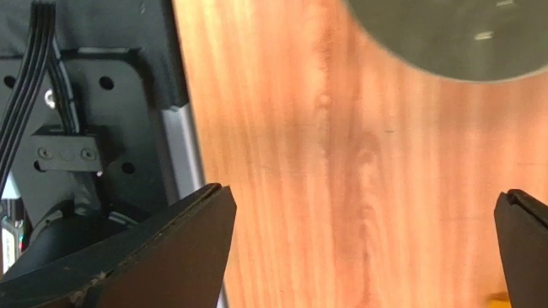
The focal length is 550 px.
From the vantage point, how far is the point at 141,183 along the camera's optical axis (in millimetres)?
259

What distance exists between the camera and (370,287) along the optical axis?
0.276 metres

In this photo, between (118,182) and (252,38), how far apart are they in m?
0.095

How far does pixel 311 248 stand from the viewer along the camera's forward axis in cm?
27.0

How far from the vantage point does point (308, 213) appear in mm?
259

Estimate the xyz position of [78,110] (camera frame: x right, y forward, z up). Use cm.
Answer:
(-8.1, 24.7, 1.9)

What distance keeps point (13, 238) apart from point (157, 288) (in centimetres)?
22.5

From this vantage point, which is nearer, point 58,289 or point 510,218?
point 58,289

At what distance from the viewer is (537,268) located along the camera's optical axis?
0.105 meters

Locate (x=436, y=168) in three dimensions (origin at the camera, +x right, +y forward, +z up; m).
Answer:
(0.072, 0.233, -0.006)

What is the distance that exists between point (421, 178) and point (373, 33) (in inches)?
4.55

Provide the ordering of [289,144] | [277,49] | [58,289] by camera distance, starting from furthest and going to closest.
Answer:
[289,144], [277,49], [58,289]

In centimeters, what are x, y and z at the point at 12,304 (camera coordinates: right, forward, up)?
(-3.3, 7.7, -1.9)

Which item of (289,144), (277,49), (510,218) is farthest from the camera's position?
(289,144)

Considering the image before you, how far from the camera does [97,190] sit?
0.266 metres

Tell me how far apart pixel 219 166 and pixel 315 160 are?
4.5 centimetres

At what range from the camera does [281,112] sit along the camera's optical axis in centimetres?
23.5

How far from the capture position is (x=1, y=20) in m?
0.232

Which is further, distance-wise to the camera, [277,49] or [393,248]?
[393,248]

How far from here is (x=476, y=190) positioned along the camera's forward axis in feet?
0.770

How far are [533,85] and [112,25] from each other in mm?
170

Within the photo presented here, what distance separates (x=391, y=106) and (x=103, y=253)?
0.487 ft
